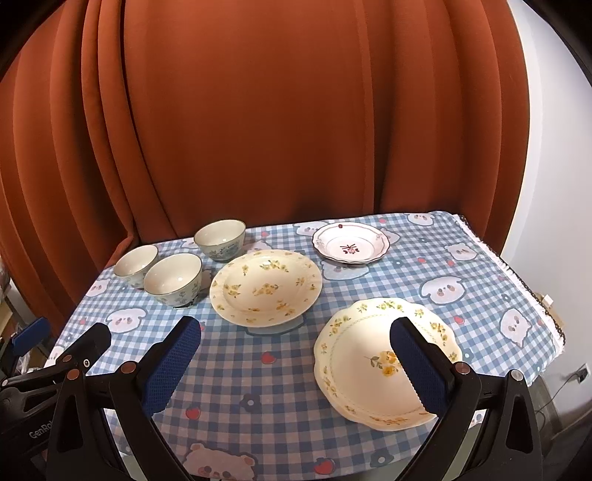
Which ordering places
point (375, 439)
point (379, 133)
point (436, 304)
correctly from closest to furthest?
point (375, 439)
point (436, 304)
point (379, 133)

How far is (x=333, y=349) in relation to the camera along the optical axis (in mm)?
295

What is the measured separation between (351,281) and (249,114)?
438 mm

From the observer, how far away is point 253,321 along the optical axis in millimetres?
330

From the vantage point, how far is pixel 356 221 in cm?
61.9

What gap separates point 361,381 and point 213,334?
0.803ft

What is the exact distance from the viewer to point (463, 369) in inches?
2.33

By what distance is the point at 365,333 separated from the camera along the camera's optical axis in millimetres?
320

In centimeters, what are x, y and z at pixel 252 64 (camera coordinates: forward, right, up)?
(37.8, -9.6, 42.9)

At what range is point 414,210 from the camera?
2.147 ft

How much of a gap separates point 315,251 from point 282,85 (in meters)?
0.404

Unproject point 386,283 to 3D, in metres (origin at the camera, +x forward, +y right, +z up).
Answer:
(0.423, 0.182, -0.058)

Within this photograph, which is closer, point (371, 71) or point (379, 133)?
point (371, 71)

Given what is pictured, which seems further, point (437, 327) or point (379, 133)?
point (379, 133)

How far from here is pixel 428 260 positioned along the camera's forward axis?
469 millimetres

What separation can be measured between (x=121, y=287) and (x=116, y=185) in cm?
28.1

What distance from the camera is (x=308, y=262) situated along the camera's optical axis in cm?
44.2

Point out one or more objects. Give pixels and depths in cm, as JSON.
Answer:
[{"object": "scalloped plate", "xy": [374, 355], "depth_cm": 29.0}]
